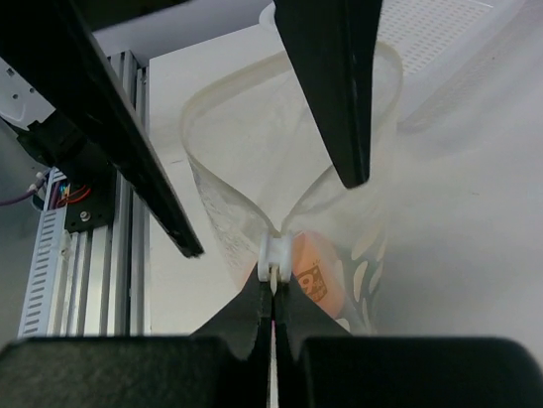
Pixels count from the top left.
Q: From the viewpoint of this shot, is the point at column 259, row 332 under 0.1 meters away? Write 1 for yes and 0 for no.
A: 1
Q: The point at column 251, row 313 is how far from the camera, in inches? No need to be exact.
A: Approx. 4 inches.
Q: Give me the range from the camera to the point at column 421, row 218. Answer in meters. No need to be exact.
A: Approx. 0.43 meters.
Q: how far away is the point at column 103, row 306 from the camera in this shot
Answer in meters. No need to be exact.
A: Approx. 0.46 meters.
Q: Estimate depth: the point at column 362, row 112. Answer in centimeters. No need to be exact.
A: Approx. 11 centimeters.
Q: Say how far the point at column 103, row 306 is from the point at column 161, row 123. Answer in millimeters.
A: Approx. 303 millimeters.
